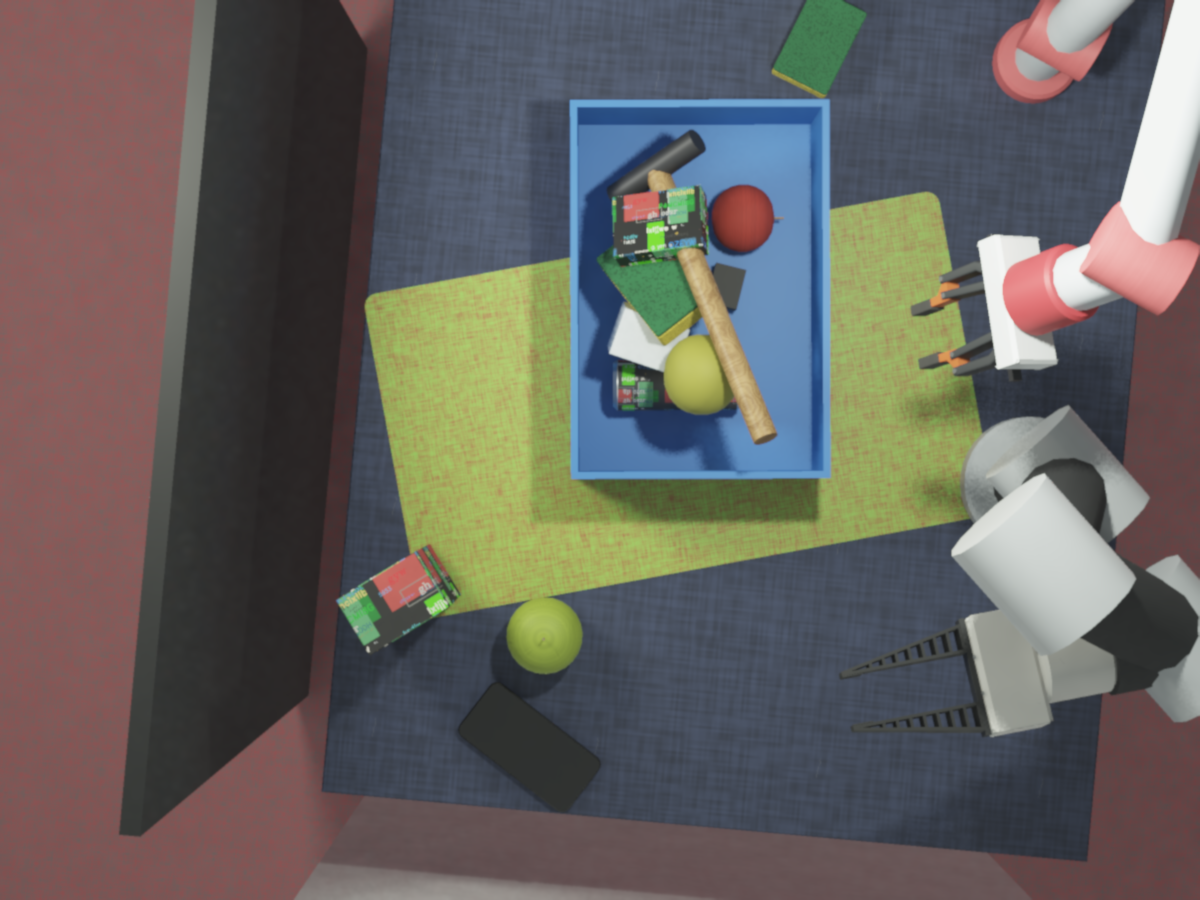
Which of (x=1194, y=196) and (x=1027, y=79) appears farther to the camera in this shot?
(x=1194, y=196)

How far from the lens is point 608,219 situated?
2211 millimetres

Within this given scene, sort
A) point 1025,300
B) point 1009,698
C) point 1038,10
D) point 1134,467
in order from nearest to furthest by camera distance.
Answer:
point 1025,300, point 1009,698, point 1038,10, point 1134,467

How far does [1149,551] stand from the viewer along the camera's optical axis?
3073 millimetres

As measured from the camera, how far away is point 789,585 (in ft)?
7.27

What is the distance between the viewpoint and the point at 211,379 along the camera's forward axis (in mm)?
2093

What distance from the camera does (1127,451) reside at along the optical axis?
3073 mm

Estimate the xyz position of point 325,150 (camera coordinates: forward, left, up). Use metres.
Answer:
(2.738, 0.360, 0.393)

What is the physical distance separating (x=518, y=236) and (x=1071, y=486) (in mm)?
664

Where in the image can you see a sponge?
[819,45]

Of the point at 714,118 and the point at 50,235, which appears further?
the point at 50,235

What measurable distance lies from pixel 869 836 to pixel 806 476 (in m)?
0.41

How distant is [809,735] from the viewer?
221.4 centimetres

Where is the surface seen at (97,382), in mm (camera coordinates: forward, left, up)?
(3073, 740, 99)

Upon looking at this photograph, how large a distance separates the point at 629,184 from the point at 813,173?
205 millimetres

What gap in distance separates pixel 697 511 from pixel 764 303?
23.2cm

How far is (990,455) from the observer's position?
217.9cm

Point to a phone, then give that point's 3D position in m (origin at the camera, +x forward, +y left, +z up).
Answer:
(529,747), at (2.206, 0.075, -0.315)

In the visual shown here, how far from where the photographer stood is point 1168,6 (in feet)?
10.08
